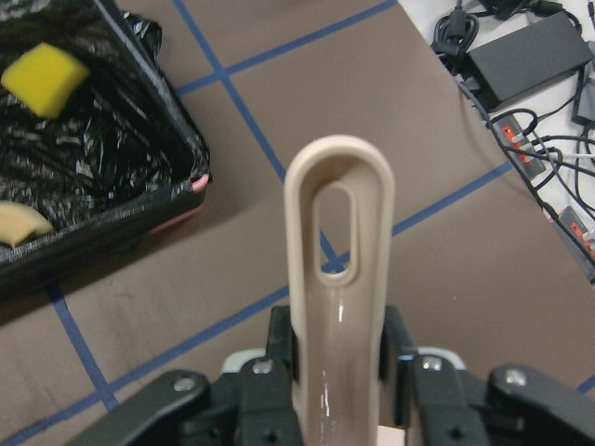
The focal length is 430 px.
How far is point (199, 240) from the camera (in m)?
0.419
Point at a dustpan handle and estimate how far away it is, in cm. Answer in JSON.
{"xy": [337, 308], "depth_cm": 14.6}
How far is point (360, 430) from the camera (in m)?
0.157
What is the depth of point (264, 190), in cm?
44.0
